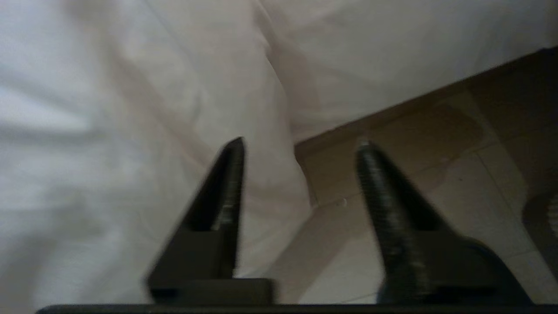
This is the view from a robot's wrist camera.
From where the picture was taken, the point at (519, 95) is about 61cm away.
The point at (488, 76) and the point at (519, 95) sit about 7cm from each other.
The point at (428, 123) lies at a distance from the point at (447, 152) of about 8cm.
The distance between the camera and the point at (447, 152) comes out to 63cm.
Going straight from the point at (525, 77) to the point at (417, 175) covers 31cm.
In camera coordinates, the point at (488, 76) has a depth of 63cm.
Seen from the camera, the point at (417, 175) lies at a depth of 64cm.
